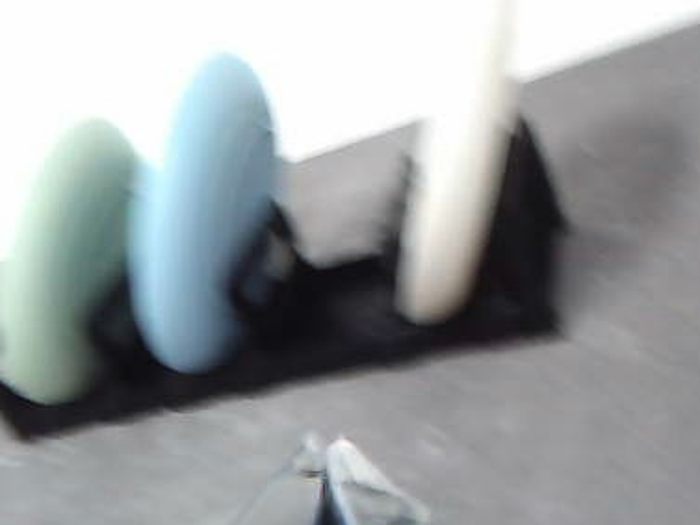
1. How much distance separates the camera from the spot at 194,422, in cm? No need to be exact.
around 52 cm
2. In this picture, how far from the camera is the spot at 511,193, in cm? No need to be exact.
around 43 cm
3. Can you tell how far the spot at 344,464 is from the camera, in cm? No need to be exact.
around 12 cm
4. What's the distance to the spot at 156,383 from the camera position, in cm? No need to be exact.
around 54 cm
